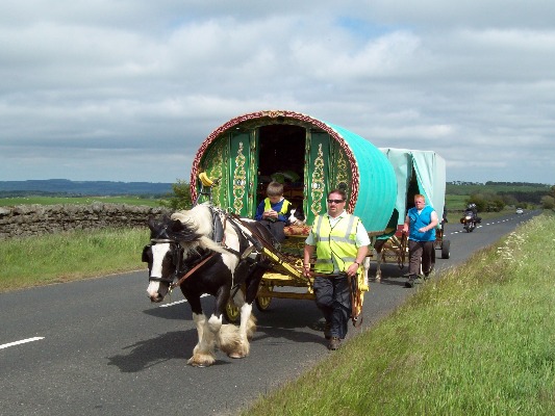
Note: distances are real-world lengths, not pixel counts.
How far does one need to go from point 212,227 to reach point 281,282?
90.6 inches

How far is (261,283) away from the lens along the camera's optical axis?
9.94 metres

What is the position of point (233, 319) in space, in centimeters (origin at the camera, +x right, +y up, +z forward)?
(-61, -156, 971)

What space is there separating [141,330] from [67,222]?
14244mm

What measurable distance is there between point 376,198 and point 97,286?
248 inches

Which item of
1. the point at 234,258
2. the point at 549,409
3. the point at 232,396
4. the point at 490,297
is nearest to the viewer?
the point at 549,409

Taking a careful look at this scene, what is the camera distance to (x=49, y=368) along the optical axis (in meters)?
7.32

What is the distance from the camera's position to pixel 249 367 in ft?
25.2

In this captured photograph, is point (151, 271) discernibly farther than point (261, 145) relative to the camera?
No

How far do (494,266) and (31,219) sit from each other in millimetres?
13624

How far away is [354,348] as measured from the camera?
787cm

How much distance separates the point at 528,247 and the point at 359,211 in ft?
47.6

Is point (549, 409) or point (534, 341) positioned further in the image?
point (534, 341)

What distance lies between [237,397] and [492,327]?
3.39 metres

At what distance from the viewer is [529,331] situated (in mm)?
7927

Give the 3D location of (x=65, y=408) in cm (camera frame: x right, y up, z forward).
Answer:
(-183, -172, 597)

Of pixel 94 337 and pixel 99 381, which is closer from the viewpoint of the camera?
pixel 99 381

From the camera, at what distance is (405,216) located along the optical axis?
1627cm

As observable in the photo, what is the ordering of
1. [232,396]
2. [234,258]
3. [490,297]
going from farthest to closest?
[490,297] → [234,258] → [232,396]

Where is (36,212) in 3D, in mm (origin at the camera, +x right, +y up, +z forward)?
(-7375, -143, 21314)

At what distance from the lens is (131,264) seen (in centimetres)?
1813

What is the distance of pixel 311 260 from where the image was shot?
381 inches

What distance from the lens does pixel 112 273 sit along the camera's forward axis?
16571 millimetres
